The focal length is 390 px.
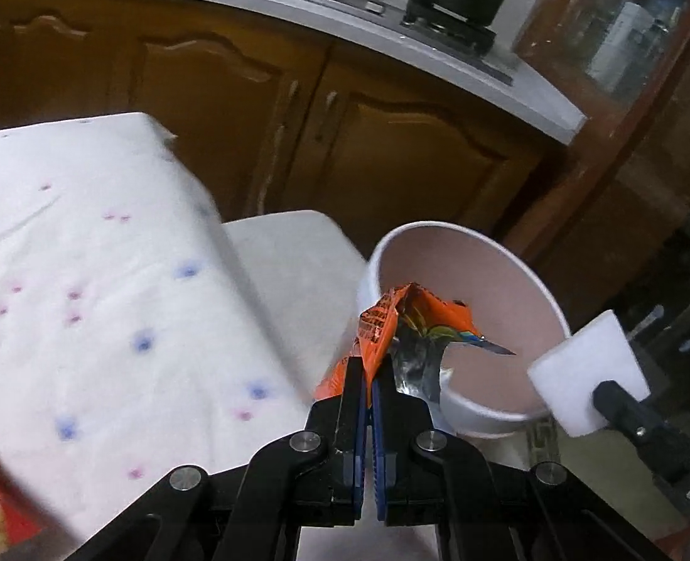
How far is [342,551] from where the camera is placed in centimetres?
16.7

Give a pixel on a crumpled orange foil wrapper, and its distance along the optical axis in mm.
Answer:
(417, 319), 138 mm

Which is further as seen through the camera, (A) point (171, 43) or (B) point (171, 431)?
(A) point (171, 43)

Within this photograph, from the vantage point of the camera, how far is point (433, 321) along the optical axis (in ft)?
0.466

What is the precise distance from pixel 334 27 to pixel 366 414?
63.1 cm

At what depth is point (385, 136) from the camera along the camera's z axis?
690mm

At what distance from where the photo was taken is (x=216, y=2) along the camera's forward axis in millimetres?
527

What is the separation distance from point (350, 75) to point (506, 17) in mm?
711

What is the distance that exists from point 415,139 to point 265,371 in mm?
589

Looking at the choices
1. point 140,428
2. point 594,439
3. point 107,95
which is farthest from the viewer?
point 594,439

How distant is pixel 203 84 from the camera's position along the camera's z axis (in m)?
0.641

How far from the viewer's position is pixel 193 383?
0.204 m

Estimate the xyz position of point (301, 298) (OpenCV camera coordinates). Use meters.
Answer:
(-0.064, 0.026, 0.557)

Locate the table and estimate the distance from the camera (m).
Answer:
(37, 257), 0.210 m

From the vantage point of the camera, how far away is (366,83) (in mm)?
621

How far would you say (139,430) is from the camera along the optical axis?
17.4 cm

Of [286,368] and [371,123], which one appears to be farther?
[371,123]

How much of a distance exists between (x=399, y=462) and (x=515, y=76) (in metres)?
0.878

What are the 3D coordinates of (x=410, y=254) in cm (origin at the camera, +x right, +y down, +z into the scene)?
(6.2, -2.5, 36.4)
